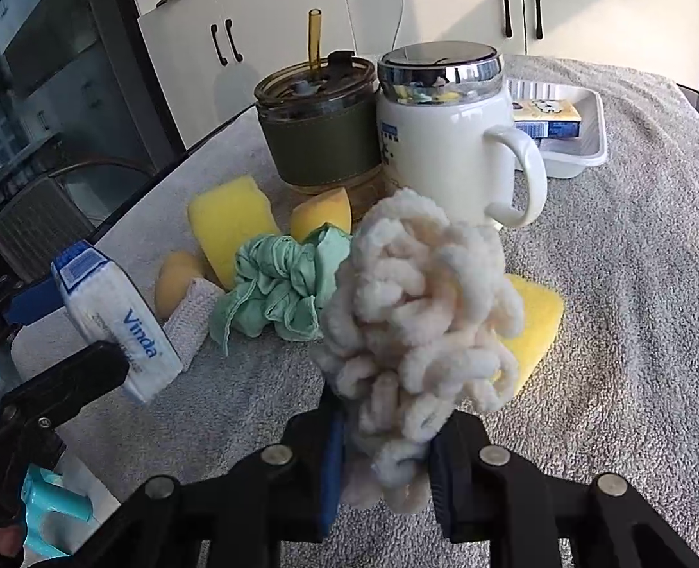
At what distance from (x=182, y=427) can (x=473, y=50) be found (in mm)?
274

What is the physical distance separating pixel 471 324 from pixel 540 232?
198 millimetres

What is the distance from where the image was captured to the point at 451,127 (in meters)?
0.194

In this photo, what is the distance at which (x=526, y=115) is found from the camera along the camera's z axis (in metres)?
0.315

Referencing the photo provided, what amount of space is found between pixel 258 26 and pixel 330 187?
847mm

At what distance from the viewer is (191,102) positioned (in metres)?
1.111

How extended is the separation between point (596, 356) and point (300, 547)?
0.555 feet

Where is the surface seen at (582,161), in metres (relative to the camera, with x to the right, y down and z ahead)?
(0.168, -0.090, 0.240)

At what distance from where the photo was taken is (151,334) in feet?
0.416

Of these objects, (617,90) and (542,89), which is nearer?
(542,89)

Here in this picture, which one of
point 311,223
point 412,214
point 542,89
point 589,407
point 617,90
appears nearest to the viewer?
point 412,214

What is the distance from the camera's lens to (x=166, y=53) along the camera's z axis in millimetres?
1000

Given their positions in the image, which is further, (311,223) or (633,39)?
(633,39)

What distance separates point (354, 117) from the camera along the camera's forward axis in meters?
0.231

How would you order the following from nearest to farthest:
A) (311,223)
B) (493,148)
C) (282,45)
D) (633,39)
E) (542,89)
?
(493,148), (311,223), (542,89), (633,39), (282,45)

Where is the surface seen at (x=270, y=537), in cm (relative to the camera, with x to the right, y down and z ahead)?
(-1.5, 4.5, 5.8)

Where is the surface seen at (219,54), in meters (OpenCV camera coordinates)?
(-0.379, -0.642, 0.931)

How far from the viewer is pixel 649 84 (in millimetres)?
415

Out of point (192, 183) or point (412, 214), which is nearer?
point (412, 214)

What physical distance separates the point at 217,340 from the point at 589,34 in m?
0.790

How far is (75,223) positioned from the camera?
91.9 centimetres

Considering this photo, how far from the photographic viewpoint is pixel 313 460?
79 mm

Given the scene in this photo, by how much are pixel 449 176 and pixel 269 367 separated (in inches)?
5.85
